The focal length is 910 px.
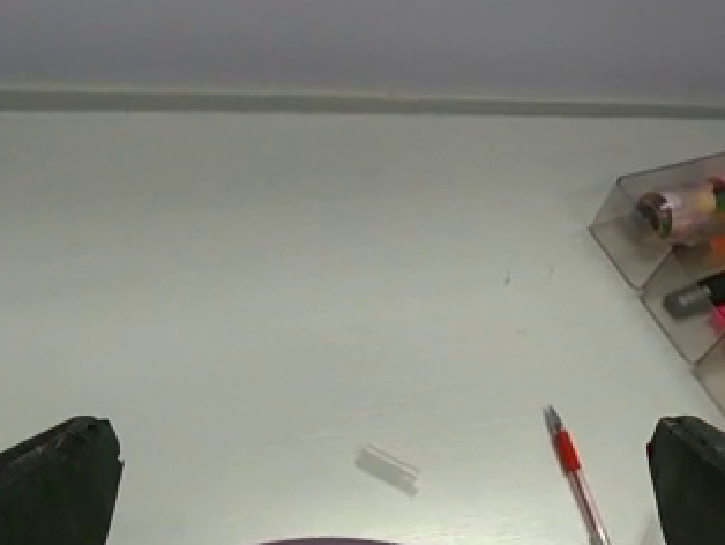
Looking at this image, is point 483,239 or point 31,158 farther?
point 483,239

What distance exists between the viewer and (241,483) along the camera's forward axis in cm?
56.4

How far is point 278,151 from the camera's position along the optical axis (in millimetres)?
755

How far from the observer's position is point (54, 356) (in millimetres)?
592

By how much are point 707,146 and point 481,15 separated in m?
0.28

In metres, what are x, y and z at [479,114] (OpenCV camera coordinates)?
(0.109, -0.145, 0.844)

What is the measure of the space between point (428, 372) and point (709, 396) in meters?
0.23

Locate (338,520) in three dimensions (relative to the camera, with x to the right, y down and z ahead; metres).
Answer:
(-0.015, 0.156, 0.561)

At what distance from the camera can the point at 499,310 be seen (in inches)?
27.50

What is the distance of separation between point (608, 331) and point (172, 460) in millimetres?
355

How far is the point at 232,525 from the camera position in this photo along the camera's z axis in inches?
21.44

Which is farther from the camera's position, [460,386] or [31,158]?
[31,158]

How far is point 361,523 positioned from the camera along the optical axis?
1.848ft

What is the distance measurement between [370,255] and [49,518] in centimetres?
58.6

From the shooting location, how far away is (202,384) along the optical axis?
23.70 inches

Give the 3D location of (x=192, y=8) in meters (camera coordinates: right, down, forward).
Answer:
(-0.133, -0.208, 0.737)

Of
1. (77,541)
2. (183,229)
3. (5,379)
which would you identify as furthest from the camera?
(183,229)

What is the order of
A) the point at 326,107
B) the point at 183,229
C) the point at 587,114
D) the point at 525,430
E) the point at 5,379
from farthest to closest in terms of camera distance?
the point at 587,114, the point at 326,107, the point at 183,229, the point at 525,430, the point at 5,379

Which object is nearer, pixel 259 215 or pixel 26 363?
pixel 26 363

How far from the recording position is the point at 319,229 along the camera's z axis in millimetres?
710

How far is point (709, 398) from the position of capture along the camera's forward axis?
2.266 ft

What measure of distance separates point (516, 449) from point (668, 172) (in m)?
0.29

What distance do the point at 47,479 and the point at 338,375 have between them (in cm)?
50.8
